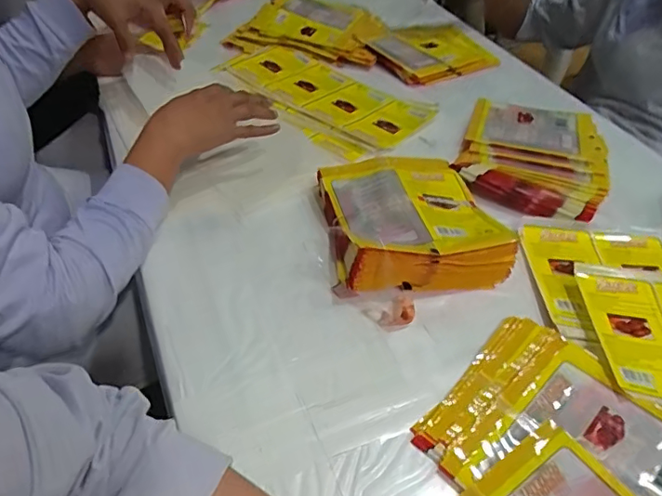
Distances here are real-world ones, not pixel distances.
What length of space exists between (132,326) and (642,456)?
1.890 feet

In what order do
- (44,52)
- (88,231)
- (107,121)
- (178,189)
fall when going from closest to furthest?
1. (88,231)
2. (178,189)
3. (44,52)
4. (107,121)

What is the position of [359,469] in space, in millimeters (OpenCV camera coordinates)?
(22, 173, 412)

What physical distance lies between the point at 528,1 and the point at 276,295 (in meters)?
0.970

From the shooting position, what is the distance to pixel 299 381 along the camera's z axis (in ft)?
1.534

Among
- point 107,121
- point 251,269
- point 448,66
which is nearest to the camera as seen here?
point 251,269

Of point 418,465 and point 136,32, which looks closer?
point 418,465

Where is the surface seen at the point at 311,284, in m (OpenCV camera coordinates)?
(-0.020, 0.038, 0.552)

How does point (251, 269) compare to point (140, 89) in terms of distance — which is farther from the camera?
point (140, 89)

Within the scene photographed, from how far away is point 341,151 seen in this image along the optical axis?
2.374 ft

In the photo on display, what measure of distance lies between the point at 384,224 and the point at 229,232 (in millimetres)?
177

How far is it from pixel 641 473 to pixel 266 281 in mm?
367

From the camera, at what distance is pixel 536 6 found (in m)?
1.114

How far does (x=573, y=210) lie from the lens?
644 mm

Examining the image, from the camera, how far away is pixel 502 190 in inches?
26.13

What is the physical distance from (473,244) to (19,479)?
0.432 meters

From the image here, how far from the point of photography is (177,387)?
17.67 inches

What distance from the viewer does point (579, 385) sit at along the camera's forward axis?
0.470 m

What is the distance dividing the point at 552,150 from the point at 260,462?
1.870 ft

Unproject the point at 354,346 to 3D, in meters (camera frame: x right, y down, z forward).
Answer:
(0.022, 0.094, 0.499)

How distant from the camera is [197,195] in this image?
64.6cm

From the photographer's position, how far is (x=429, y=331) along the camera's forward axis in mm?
513

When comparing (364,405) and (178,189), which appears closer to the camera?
(364,405)
